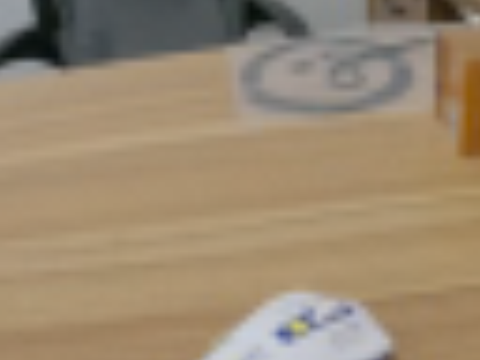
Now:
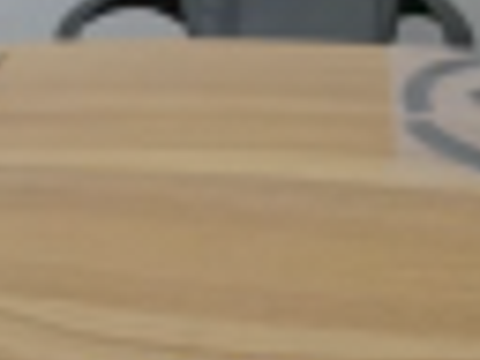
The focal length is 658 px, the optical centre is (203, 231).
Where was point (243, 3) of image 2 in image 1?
[112, 38]
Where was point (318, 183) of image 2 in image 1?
[186, 141]
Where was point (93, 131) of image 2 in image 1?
[22, 139]
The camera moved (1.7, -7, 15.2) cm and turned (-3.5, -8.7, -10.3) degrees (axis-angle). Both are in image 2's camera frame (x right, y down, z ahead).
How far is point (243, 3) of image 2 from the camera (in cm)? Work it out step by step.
Match in image 1: (112, 38)
Lens distortion: too large to triangulate
Depth by eye ≈ 97.5 cm
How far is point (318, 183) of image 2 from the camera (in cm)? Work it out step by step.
Match in image 1: (186, 141)
Lens distortion: small
Corrected for the turn = (186, 141) rotated by (3.5, 8.7, 10.3) degrees = (307, 106)
Disparity in y = 106 - 183 = -77 px
Pixels from centre = 106 - 231 = -125 px
Depth = (focal length × move down - pixels from centre × move ahead) / disparity = (658 × (-7) - (-125) × 15.2) / (-77) = (-4606 - (-1900)) / (-77) = -2706 / (-77) = 35.1 cm
